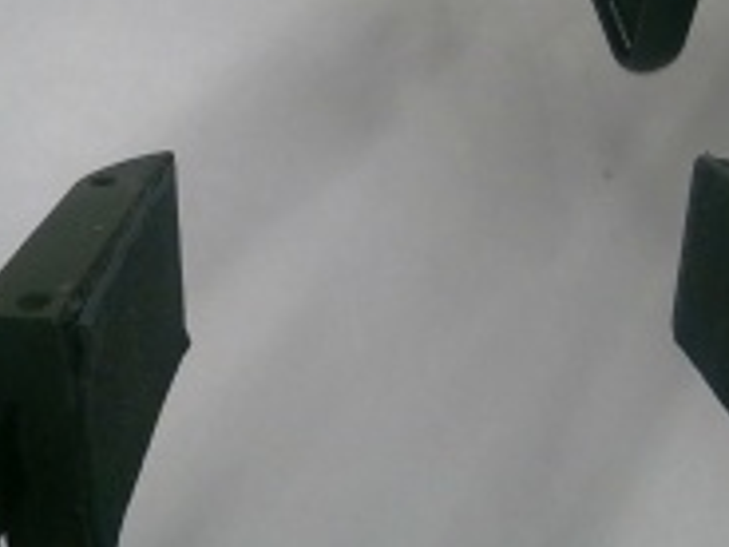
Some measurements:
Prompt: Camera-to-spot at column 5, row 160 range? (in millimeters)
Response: 180 millimetres

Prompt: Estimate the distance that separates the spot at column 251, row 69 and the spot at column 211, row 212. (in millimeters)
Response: 40 millimetres

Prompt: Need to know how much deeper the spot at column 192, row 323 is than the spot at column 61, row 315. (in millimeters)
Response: 111 millimetres

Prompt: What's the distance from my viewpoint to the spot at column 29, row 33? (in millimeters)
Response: 192 millimetres

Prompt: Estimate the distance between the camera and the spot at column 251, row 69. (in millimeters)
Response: 209 millimetres

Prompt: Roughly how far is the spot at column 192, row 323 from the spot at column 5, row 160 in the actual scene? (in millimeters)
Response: 53 millimetres

